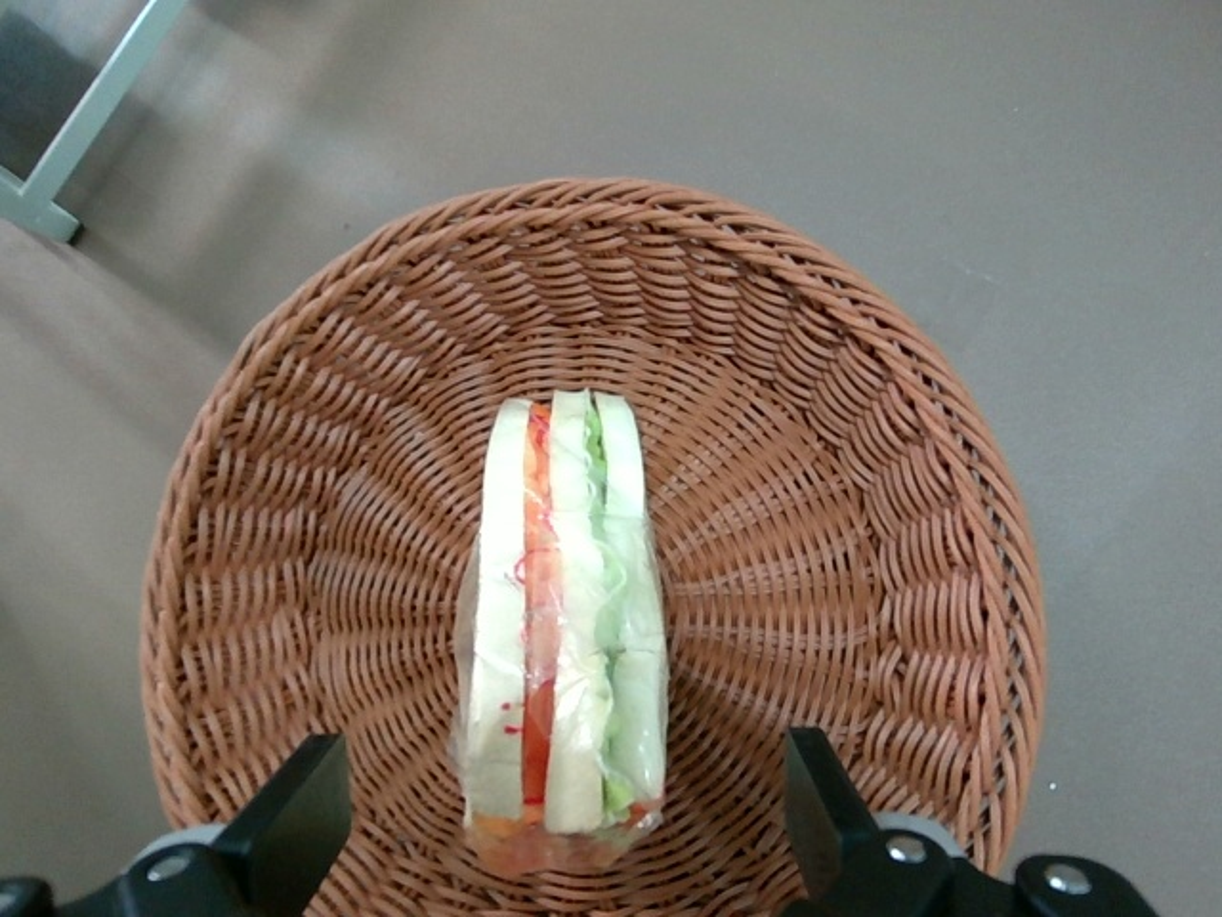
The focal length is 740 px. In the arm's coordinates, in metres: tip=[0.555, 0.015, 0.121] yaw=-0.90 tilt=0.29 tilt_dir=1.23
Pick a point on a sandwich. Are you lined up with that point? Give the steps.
Sandwich: pixel (564, 631)
Spot straight below the gripper: (571, 696)
Gap right in the picture ≈ -0.005 m
Gap up in the picture ≈ 0.013 m
Picture right, in the arm's axes = (cos(yaw), sin(yaw)) = (cos(-0.90), sin(-0.90)) = (0.622, -0.783)
Picture up, in the arm's axes = (-sin(yaw), cos(yaw)) = (0.783, 0.622)
Move = gap right * picture right + gap up * picture up = -0.005 * (0.622, -0.783) + 0.013 * (0.783, 0.622) = (0.007, 0.012) m
New position = tip + move = (0.555, 0.015) + (0.007, 0.012) = (0.562, 0.027) m
Length of the move = sqrt(0.007^2 + 0.012^2) = 0.014 m
Lined up (within 0.02 m)? 0.014 < 0.02, so yes
